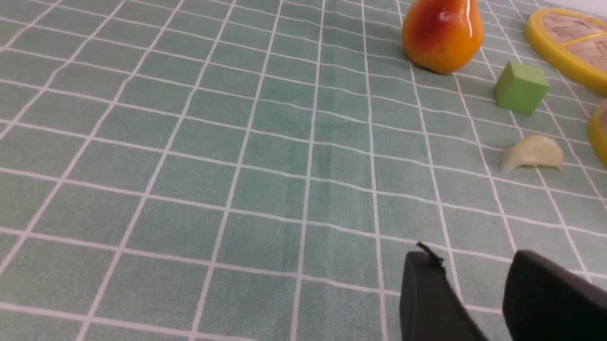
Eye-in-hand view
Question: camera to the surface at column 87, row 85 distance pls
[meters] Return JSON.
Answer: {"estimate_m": 0.315}

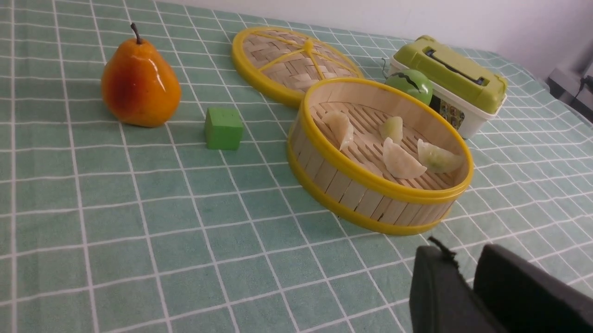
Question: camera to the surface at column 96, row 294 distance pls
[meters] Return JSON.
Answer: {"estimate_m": 0.317}

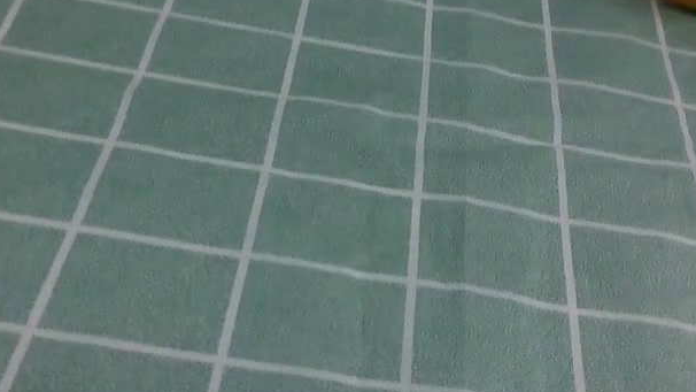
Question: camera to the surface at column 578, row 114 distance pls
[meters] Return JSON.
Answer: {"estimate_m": 0.386}

